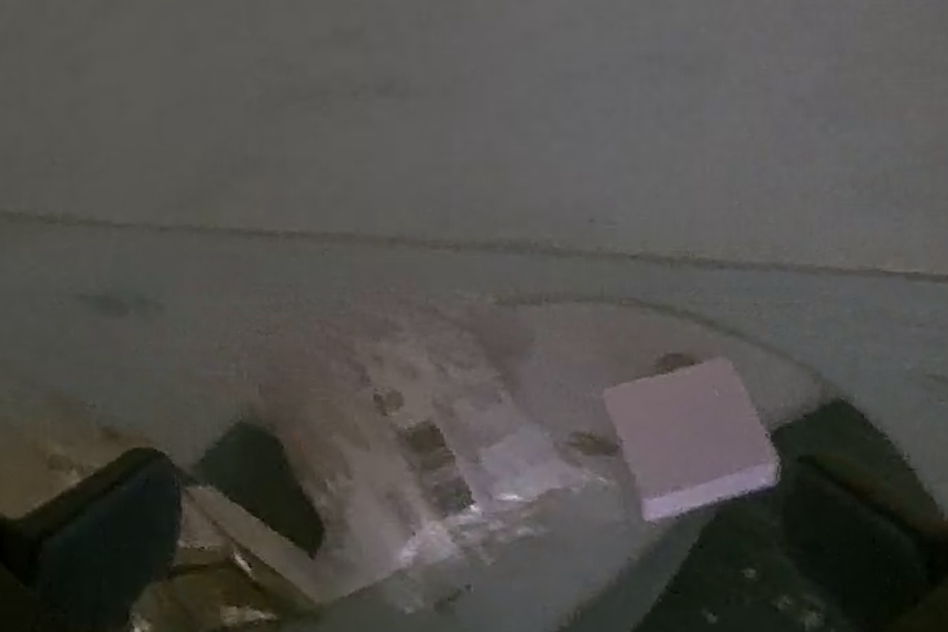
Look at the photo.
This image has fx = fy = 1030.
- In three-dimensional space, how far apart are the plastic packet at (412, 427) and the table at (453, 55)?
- 23.3 cm
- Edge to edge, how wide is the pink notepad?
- 4.3 cm
